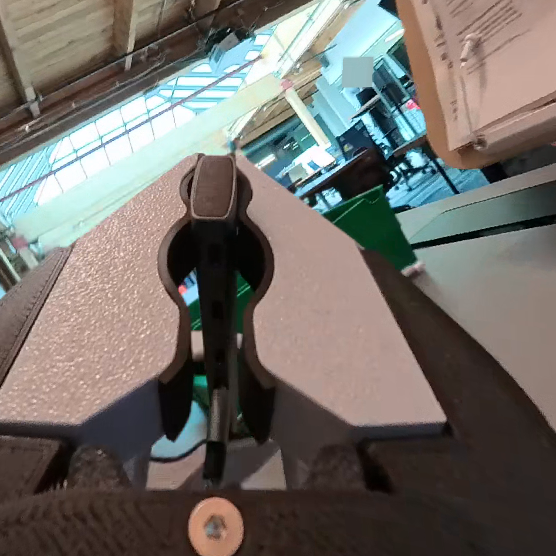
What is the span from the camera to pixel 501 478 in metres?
0.067

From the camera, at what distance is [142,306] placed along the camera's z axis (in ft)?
0.265

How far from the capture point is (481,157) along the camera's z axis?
41.5 centimetres

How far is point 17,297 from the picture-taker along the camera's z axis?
79mm

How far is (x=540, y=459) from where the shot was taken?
70 millimetres

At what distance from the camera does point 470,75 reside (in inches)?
15.68

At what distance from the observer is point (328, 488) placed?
0.062 meters

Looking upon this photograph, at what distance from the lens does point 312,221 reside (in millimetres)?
104

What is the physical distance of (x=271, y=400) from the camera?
75 mm
